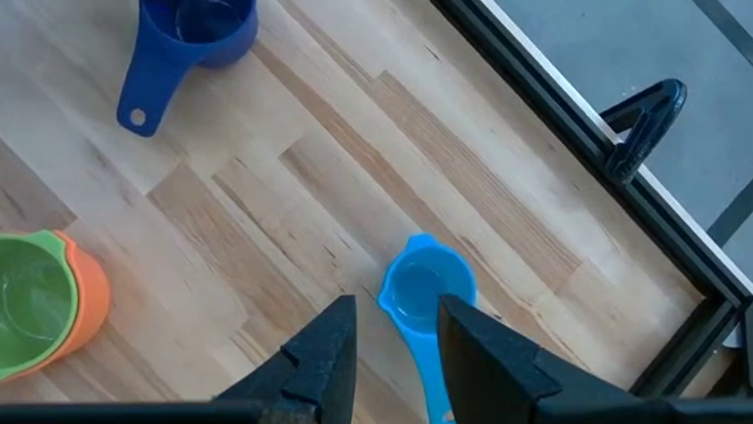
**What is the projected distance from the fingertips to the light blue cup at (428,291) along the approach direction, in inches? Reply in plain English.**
In the pointing direction, the distance still to close between the jaws and the light blue cup at (428,291) is 7.2 inches.

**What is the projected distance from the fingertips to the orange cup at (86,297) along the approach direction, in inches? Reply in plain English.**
In the pointing direction, the distance still to close between the jaws and the orange cup at (86,297) is 5.3 inches.

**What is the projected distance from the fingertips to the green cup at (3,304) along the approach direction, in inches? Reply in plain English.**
In the pointing direction, the distance still to close between the jaws and the green cup at (3,304) is 6.1 inches.

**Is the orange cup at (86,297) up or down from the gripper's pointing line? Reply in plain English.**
In the gripper frame, the vertical direction toward the orange cup at (86,297) is down.

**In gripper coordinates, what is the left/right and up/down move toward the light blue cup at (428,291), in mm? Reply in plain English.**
In the gripper's own frame, pointing the fingers straight at the light blue cup at (428,291) calls for a shift of 37 millimetres right and 88 millimetres down.

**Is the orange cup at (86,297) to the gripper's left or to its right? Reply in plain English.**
Relative to my fingers, the orange cup at (86,297) is on my left.

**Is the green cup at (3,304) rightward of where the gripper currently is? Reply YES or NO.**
NO

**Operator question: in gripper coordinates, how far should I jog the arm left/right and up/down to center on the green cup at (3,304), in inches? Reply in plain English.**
To center the green cup at (3,304) on the tool axis, the gripper moves 9.9 inches left and 3.3 inches down.

